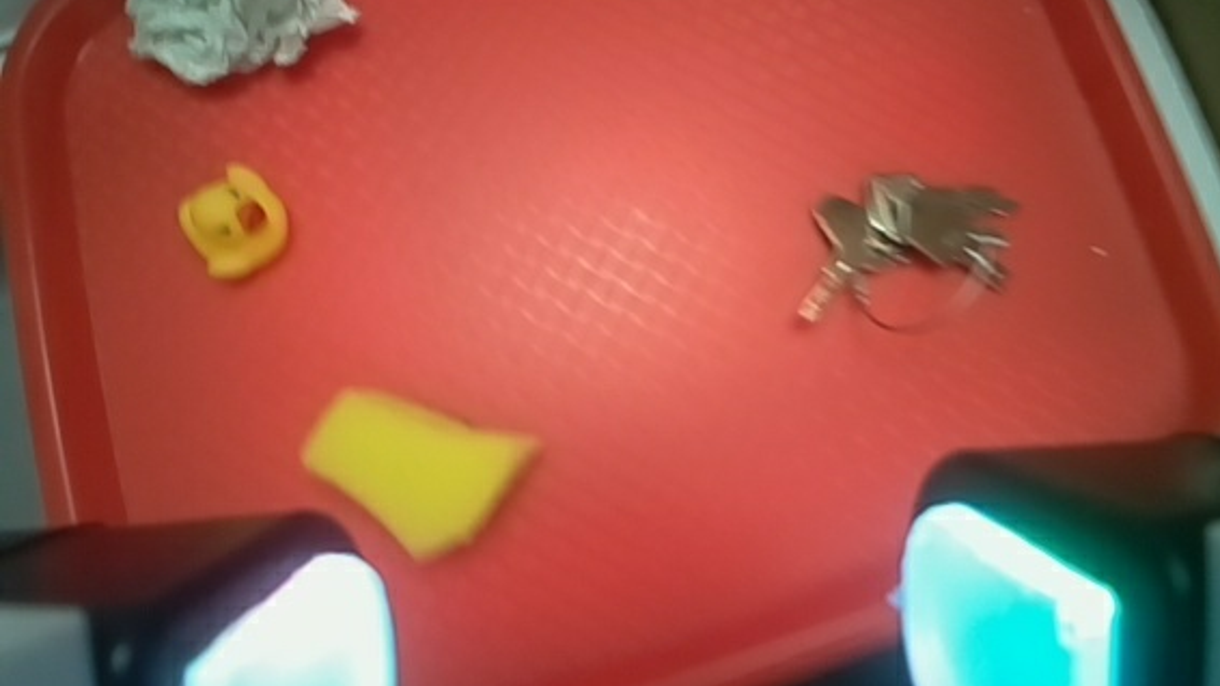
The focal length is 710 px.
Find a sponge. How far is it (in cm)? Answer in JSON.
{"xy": [434, 477], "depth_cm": 20.5}
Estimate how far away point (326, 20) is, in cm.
23.5
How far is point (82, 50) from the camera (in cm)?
23.9
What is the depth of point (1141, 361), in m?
0.255
